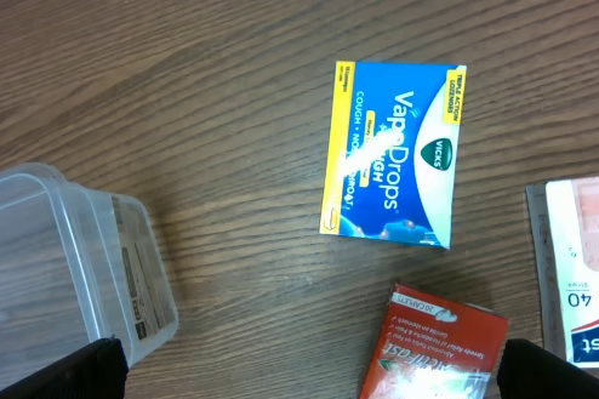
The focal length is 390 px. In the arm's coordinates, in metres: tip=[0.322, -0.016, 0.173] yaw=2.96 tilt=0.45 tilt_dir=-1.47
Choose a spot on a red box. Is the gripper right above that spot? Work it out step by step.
Red box: pixel (440, 340)
Spot straight below the gripper: (343, 268)
Gap right in the image ≈ 0.061 m
Gap up in the image ≈ -0.037 m
Image right, in the arm's axes = (cos(yaw), sin(yaw)) = (cos(2.96), sin(2.96)) = (-0.984, 0.181)
Image up, in the arm's axes = (-sin(yaw), cos(yaw)) = (-0.181, -0.984)
Move = gap right × image right + gap up × image up = 0.061 × (-0.984, 0.181) + (-0.037) × (-0.181, -0.984) = (-0.053, 0.047) m
Goal = tip + move = (0.322, -0.016) + (-0.053, 0.047) = (0.269, 0.031) m
Distance to move = √((-0.053)² + 0.047²) = 0.071 m
Lined up (within 0.02 m)? 0.071 ≥ 0.02, so no
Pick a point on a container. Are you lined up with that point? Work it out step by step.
Container: pixel (45, 278)
Spot straight below the gripper: (343, 268)
Gap right in the image ≈ -0.236 m
Gap up in the image ≈ -0.015 m
Image right, in the arm's axes = (cos(yaw), sin(yaw)) = (cos(2.96), sin(2.96)) = (-0.984, 0.181)
Image up, in the arm's axes = (-sin(yaw), cos(yaw)) = (-0.181, -0.984)
Move = gap right × image right + gap up × image up = -0.236 × (-0.984, 0.181) + (-0.015) × (-0.181, -0.984) = (0.235, -0.028) m
Goal = tip + move = (0.322, -0.016) + (0.235, -0.028) = (0.557, -0.044) m
Distance to move = √(0.235² + (-0.028)²) = 0.237 m
Lined up (within 0.02 m)? 0.237 ≥ 0.02, so no
